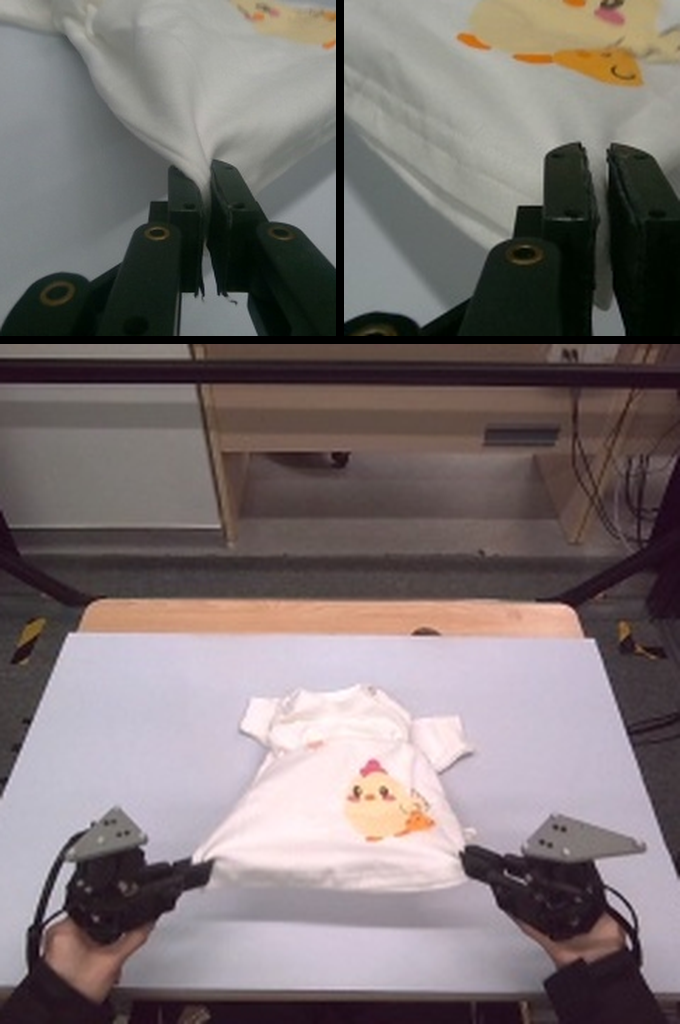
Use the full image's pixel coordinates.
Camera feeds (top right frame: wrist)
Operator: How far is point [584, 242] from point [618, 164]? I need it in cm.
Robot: 2.4 cm
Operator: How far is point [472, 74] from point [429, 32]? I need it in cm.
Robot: 3.5 cm
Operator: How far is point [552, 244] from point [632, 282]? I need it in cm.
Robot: 1.7 cm
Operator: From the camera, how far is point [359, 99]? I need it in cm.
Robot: 17.7 cm
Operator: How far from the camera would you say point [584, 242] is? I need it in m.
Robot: 0.077 m
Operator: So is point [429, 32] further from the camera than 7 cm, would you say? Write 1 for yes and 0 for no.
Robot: 1
